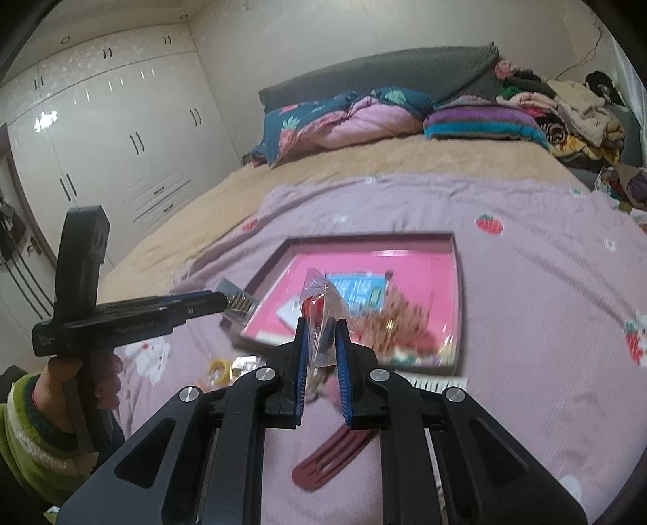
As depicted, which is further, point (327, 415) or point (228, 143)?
point (228, 143)

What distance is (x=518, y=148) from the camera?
676 mm

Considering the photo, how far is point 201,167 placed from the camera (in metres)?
2.309

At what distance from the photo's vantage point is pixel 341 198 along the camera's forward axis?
0.627 meters

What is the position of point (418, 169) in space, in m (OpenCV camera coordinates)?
(0.303, -0.300, 0.696)

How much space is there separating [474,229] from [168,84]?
2.981 m

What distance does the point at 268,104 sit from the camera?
1.992 m

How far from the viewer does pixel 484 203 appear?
43.4 centimetres

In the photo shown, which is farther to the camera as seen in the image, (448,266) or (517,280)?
(448,266)

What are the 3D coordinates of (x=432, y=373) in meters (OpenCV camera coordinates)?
(0.104, 0.101, 0.200)

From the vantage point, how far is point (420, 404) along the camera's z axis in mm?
64

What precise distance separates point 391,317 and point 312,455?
0.566ft

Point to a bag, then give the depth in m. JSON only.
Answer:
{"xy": [220, 368], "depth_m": 0.299}

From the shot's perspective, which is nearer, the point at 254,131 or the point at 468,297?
the point at 468,297

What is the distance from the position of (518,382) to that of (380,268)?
0.860ft

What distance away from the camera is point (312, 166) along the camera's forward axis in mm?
1083

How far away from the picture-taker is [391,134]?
115.4cm

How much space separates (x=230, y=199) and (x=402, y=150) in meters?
0.793
